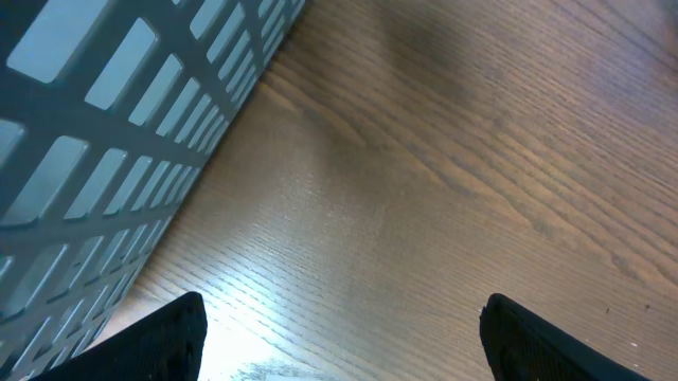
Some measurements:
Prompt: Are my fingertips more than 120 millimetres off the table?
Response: Yep.

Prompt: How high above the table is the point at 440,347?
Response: About 0 millimetres.

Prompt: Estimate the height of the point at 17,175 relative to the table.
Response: About 201 millimetres.

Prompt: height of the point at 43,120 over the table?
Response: About 203 millimetres.

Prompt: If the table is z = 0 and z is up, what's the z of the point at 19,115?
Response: About 210 millimetres.

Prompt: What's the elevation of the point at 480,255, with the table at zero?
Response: About 0 millimetres.

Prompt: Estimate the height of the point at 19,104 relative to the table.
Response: About 211 millimetres.

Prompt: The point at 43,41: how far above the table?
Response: About 214 millimetres.

